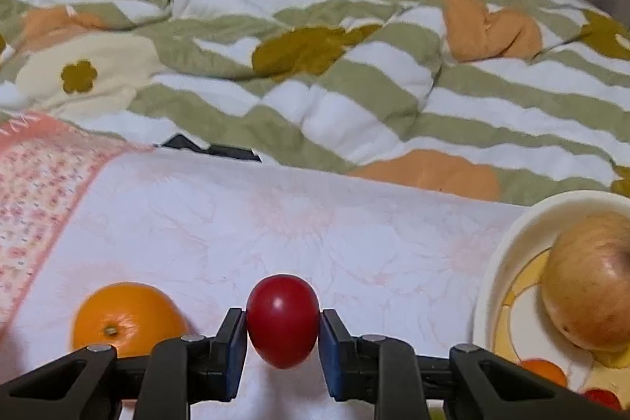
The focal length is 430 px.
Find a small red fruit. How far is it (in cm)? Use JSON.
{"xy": [282, 320], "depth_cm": 13.1}
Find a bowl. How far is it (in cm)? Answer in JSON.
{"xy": [498, 301], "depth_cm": 20.2}
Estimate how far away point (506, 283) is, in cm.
20.7
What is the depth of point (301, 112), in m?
0.517
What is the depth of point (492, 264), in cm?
19.4
